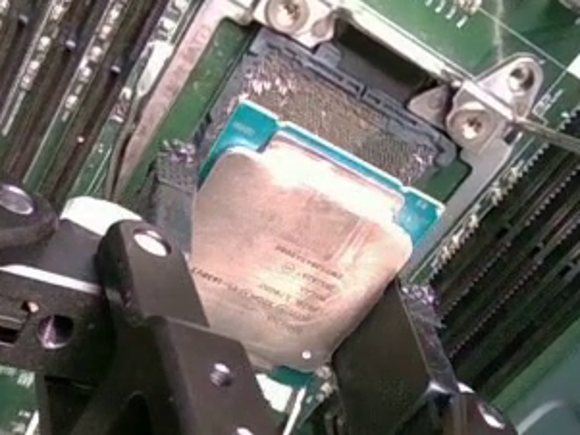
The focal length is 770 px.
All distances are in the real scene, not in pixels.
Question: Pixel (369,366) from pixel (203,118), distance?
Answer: approx. 2.5 in

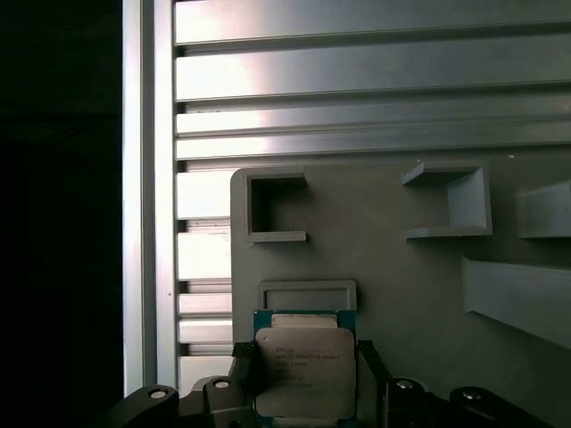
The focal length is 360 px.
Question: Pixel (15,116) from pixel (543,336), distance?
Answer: approx. 57.4 in

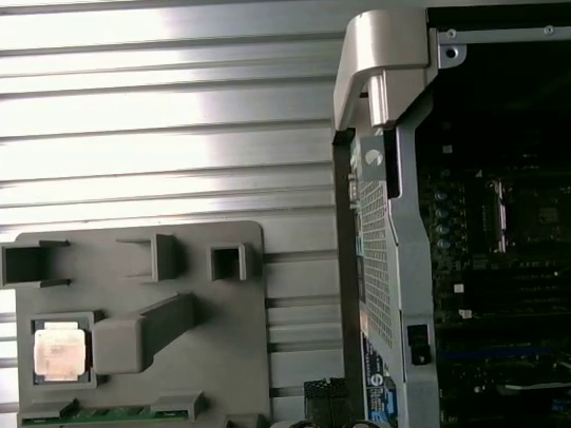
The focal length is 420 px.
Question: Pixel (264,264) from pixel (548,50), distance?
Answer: approx. 10.2 in

